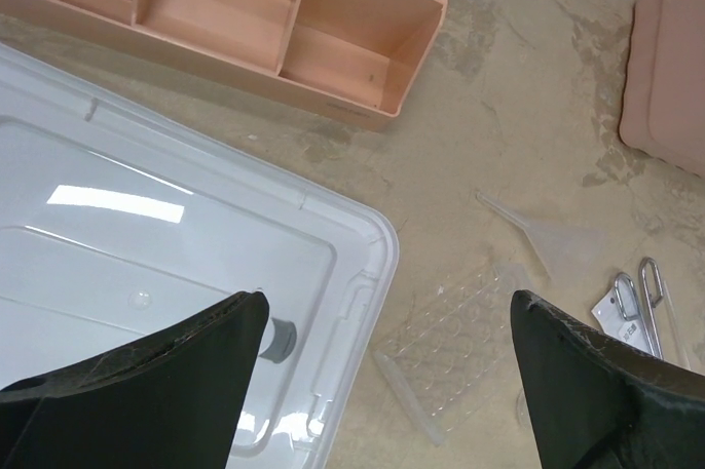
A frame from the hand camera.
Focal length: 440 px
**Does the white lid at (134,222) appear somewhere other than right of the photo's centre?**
yes

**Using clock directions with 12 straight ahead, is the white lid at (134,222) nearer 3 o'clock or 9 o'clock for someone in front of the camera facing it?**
3 o'clock

